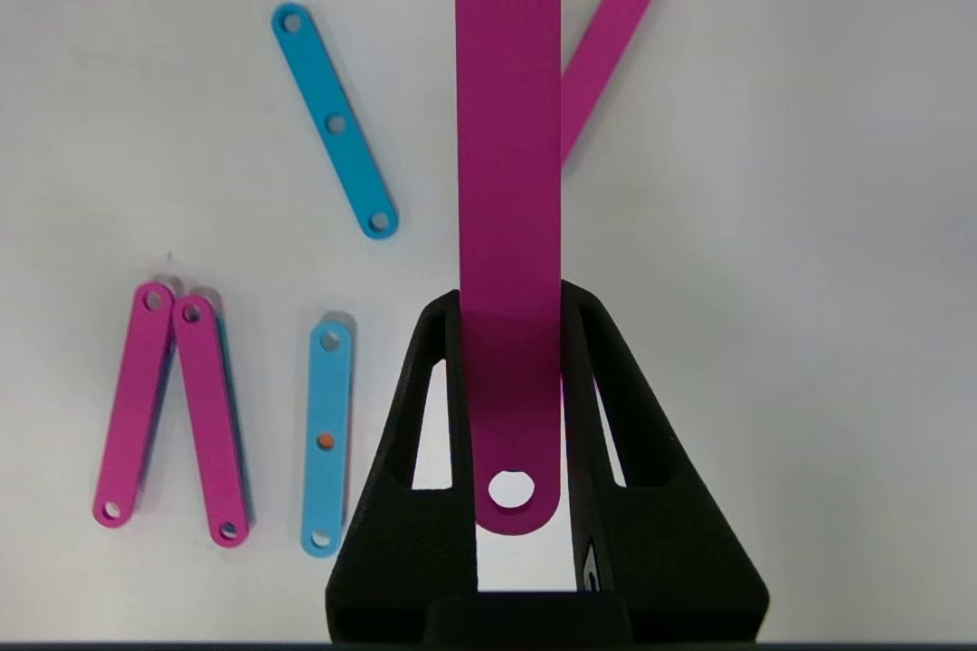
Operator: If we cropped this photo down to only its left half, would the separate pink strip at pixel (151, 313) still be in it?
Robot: yes
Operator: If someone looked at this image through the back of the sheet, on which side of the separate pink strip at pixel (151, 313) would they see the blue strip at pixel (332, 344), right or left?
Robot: left
